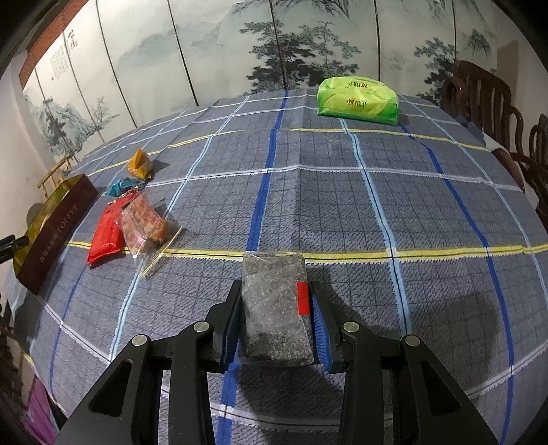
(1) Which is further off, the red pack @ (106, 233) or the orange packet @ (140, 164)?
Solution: The orange packet, I'd say.
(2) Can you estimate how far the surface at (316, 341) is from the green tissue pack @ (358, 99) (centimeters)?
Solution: Roughly 32.8 centimeters in a straight line.
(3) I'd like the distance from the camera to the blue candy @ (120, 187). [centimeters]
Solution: Maybe 23.1 centimeters.
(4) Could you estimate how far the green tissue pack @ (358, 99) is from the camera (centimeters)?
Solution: The depth is 26.0 centimeters.
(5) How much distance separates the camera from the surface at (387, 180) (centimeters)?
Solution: Roughly 18.4 centimeters from the viewpoint.
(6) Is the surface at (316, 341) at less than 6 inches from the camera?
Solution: yep
